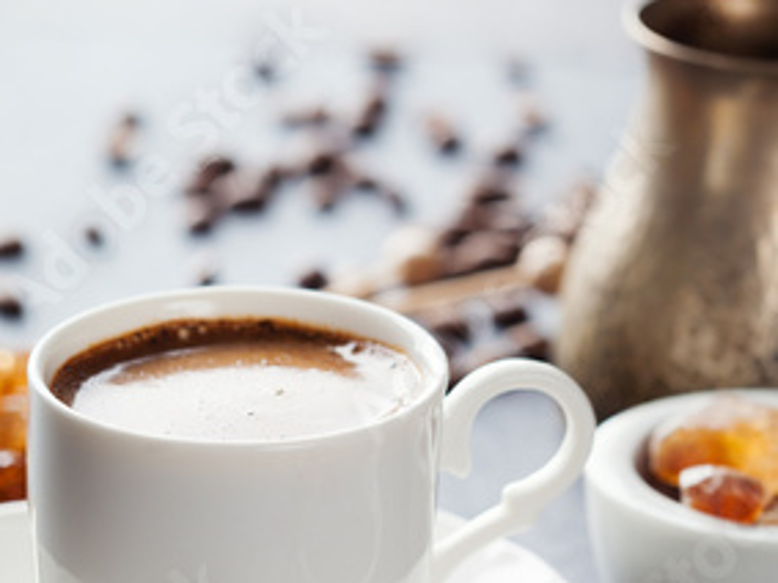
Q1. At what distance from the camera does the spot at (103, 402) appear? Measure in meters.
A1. 0.407 m

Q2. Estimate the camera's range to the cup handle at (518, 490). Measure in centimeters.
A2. 43.0 cm

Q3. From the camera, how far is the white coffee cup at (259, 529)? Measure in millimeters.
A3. 386 mm

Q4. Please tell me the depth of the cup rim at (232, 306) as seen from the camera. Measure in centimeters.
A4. 43.2 cm

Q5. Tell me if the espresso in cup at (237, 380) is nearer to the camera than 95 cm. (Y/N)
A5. Y

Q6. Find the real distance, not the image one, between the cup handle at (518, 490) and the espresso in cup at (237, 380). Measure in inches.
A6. 2.0 in

